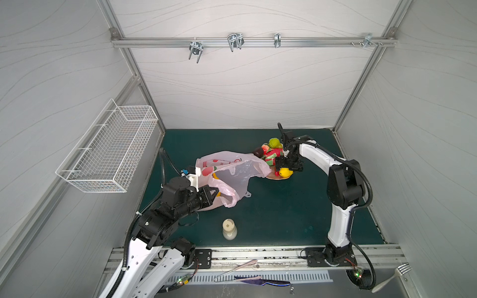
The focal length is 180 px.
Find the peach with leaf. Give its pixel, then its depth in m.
(265, 147), 1.023 m
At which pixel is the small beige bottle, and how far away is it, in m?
(230, 231), 0.737 m
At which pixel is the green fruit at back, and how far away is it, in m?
(274, 143), 1.032 m
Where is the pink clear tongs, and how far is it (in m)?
(245, 264), 0.734 m
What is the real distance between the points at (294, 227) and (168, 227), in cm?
59.2
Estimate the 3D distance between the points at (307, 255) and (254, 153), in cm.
51.7
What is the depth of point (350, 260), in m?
0.744
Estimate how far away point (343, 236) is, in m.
0.623
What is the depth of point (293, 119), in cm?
122.8
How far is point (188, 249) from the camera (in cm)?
64.9
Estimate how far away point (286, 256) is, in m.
0.768
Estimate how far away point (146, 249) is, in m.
0.425
